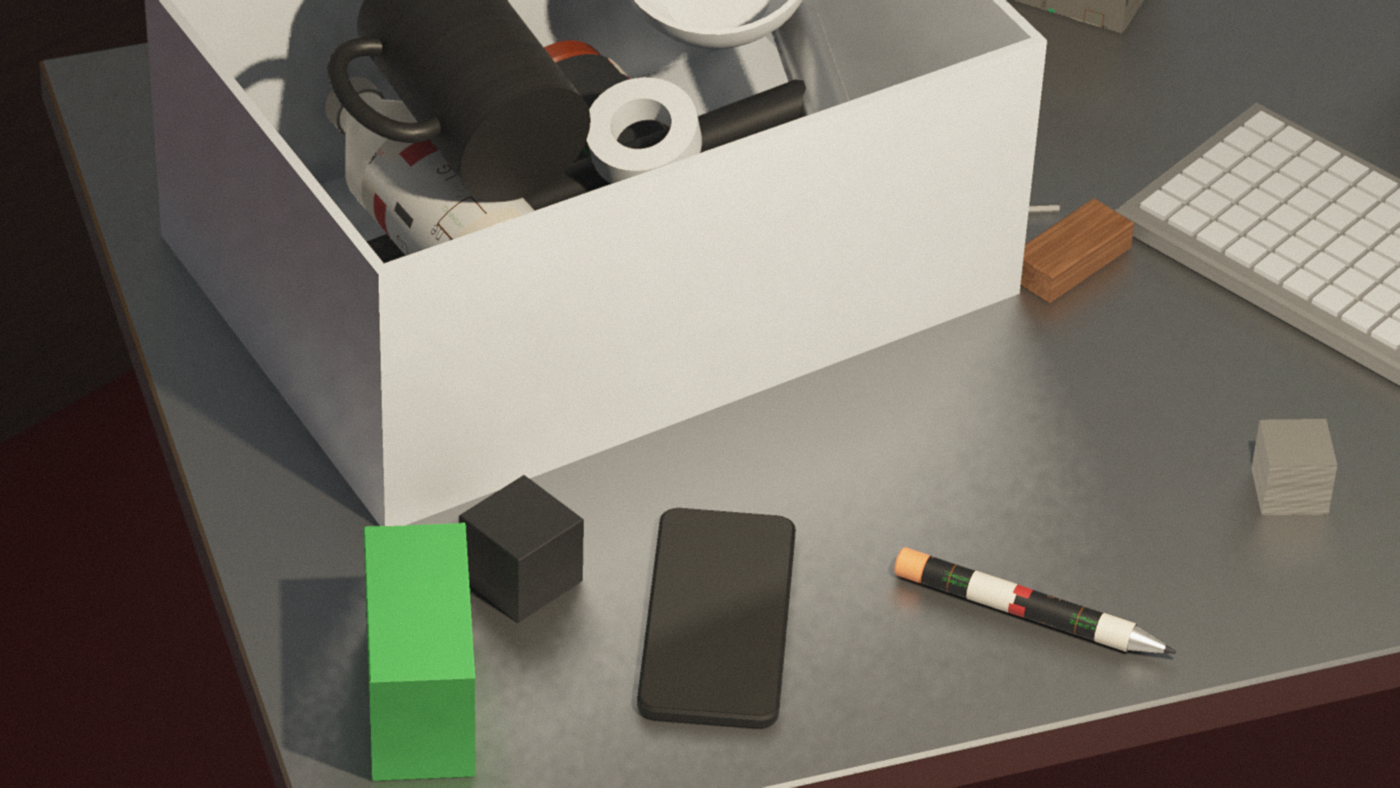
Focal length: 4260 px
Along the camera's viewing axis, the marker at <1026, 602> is 2.08 metres out.
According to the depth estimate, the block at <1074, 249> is 2.27 metres from the camera.
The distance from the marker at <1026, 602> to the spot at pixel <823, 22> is 0.42 metres.
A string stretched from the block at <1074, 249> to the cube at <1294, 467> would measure 0.21 metres.
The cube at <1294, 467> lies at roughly 2.13 metres from the camera.
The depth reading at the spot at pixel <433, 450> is 2.10 metres.
